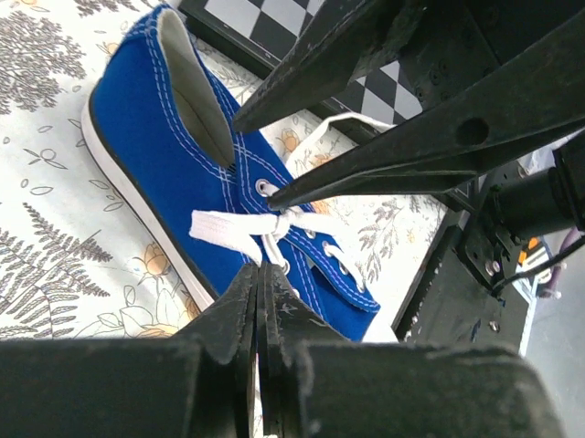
[request] Camera distance of the surface at (307, 65)? (Unit: cm) Return JSON.
[reply] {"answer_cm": 13.7}
[request] How far away does the surface at (273, 167) sit from the point where this was shot? (Unit: cm) Return JSON.
[reply] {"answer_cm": 20.9}
[request] Find the distance between the surface at (406, 355) and the camera. (Unit: cm) Return JSON.
[reply] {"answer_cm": 3.3}
[request] Distance, the surface at (307, 65) to the surface at (265, 279)? (Unit: cm) Return JSON.
[reply] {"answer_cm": 7.5}
[request] Tell me which of the surface at (280, 32) and the surface at (265, 279) sits nearer to the lens. Return JSON.
[reply] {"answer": "surface at (265, 279)"}
[request] What's the depth to the surface at (482, 157)? (Unit: cm) Return JSON.
[reply] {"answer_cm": 13.7}
